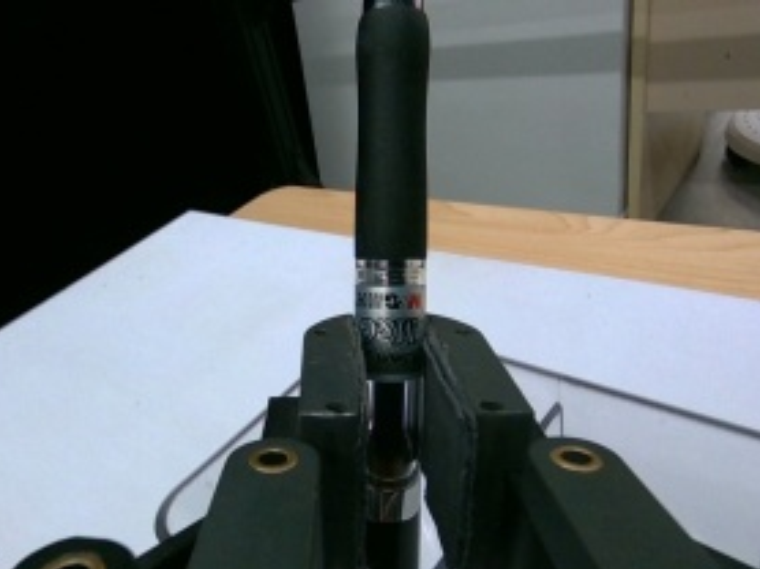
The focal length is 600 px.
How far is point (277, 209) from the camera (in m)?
0.502
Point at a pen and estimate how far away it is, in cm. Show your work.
Pixel: (397, 242)
Edge pixels: (360, 326), (426, 327)
Apparent span = sqrt((426 - 360)**2 + (327 - 326)**2) = 66 px
Physical span ~ 1.1 cm
Distance from the camera = focal length * physical span / apparent span = 600 * 1.1 / 66 = 10.0 cm
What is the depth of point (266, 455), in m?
0.072
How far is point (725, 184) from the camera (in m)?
1.532
